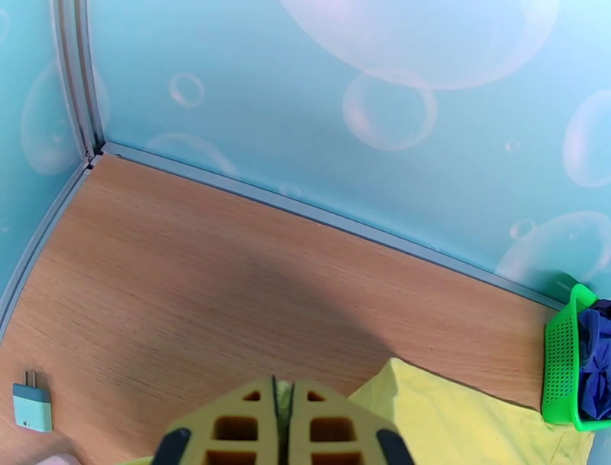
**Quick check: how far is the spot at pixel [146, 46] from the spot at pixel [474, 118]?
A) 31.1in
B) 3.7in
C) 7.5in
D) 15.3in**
D

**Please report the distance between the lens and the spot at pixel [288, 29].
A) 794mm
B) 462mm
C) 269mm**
C

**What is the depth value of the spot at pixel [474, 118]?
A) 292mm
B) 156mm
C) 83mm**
A

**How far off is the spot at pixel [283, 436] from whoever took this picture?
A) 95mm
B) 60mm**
B

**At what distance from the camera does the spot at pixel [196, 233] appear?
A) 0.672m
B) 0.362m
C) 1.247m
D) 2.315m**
B

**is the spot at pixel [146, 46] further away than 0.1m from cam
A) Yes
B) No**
A

